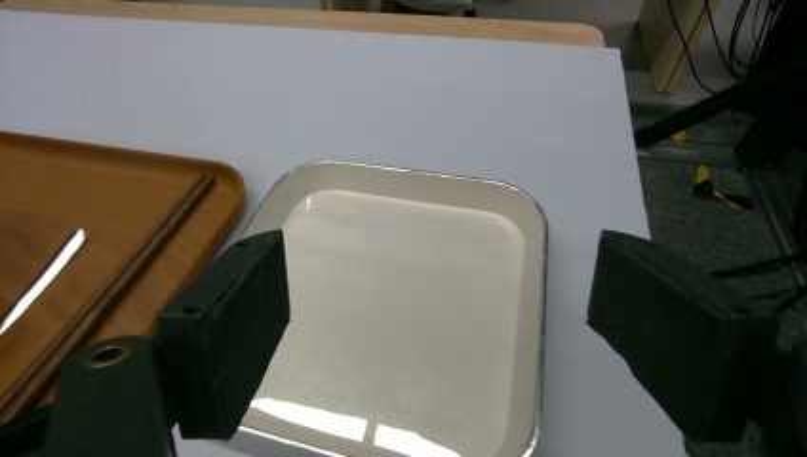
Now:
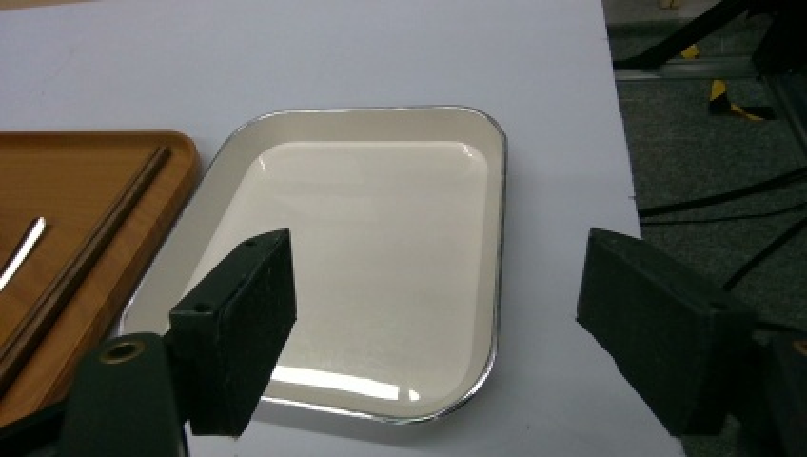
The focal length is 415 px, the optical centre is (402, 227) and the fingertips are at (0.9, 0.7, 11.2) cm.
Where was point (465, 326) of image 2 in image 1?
[503, 396]
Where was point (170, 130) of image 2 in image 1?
[219, 161]
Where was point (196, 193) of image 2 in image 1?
[247, 230]
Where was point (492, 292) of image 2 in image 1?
[534, 368]
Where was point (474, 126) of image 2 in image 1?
[515, 203]
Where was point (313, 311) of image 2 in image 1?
[350, 359]
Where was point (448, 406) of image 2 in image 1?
out of view
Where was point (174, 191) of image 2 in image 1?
[221, 223]
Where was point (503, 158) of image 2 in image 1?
[544, 240]
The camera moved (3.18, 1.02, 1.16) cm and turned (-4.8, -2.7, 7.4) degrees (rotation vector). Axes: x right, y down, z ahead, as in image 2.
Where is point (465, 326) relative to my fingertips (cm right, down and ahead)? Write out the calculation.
Same point in image 1: (503, 396)
Lens distortion: small
Corrected for the turn = (503, 396) rotated by (4.8, 2.7, -7.4) degrees = (539, 344)
Disparity in x = 539 − 465 = 74 px
Pixels from centre = 539 − 402 = 137 px
Depth = (focal length × move right − pixels from centre × move ahead) ÷ disparity = (415 × 3.18 − 137 × 1.16) ÷ 74 = (1319.7 − 158.92) ÷ 74 = 1160.78 ÷ 74 = 15.7 cm
Right of the camera = (x − centre x) × depth ÷ focal length = (465 − 402) × 15.7 ÷ 415 = 2.4 cm
Down from the camera = (y − centre y) × depth ÷ focal length = (326 − 227) × 15.7 ÷ 415 = 3.7 cm
From the fingertips = (right, down, depth) − fingertips = (2.4, 3.7, 15.7) − (0.9, 0.7, 11.2) = (1.5, 3.0, 4.5) cm
Would the fingertips close on that exact spot? no
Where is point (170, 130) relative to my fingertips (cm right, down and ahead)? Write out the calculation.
Same point in image 1: (219, 161)
Lens distortion: small
Corrected for the turn = (219, 161) rotated by (4.8, 2.7, -7.4) degrees = (230, 150)
Disparity in x = 230 − 170 = 60 px
Pixels from centre = 230 − 402 = -172 px
Depth = (focal length × move right − pixels from centre × move ahead) ÷ disparity = (415 × 3.18 − (-172) × 1.16) ÷ 60 = (1319.7 − (-199.52)) ÷ 60 = 1519.22 ÷ 60 = 25.3 cm
Right of the camera ≈ -14.3 cm
Down from the camera ≈ -6.0 cm
From the fingertips = (right, down, depth) − fingertips = (-14.3, -6.0, 25.3) − (0.9, 0.7, 11.2) = (-15.2, -6.7, 14.1) cm
Would the fingertips close on that exact spot? no
